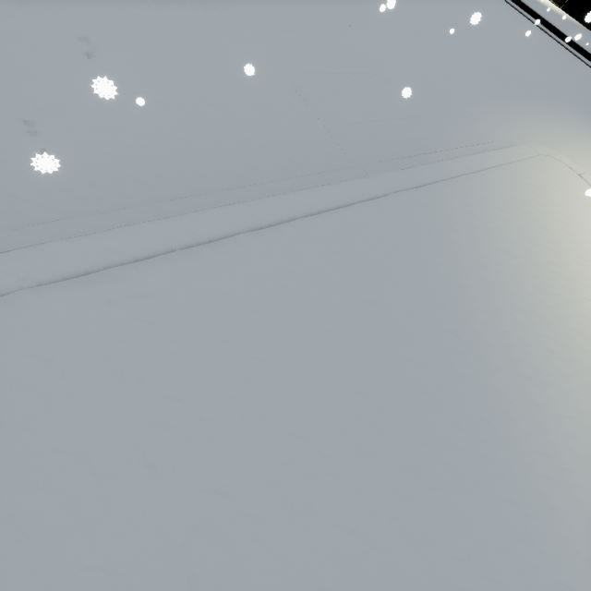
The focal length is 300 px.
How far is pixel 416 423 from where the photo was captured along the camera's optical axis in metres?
2.48

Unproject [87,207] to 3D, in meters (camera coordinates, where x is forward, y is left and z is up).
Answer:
(2.83, 1.99, 0.84)

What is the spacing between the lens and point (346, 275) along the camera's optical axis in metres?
3.00

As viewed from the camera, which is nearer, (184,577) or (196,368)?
(184,577)

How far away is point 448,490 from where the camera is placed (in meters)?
2.30

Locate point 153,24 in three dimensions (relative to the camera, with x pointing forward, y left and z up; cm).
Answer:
(460, 221, 422)

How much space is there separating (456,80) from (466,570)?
30.8 ft

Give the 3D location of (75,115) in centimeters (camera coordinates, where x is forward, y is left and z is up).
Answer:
(331, 246, 201)

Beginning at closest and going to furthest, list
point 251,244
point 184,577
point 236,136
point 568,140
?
point 184,577 → point 251,244 → point 236,136 → point 568,140

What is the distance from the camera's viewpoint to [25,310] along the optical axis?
6.67 ft

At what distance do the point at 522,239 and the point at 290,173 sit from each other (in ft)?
11.4

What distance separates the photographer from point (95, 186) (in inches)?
116

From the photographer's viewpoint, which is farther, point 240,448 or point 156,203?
point 156,203

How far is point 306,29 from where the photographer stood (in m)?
6.18

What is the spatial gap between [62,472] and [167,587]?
871mm

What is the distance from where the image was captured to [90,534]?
1620 mm

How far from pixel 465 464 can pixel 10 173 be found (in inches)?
189

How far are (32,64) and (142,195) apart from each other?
2.28 metres

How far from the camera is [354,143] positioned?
4.68 m

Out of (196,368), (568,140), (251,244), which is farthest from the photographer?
(568,140)

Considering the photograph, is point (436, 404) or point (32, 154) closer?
point (436, 404)

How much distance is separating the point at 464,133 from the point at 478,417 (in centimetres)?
584

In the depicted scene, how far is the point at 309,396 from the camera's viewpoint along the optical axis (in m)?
2.32
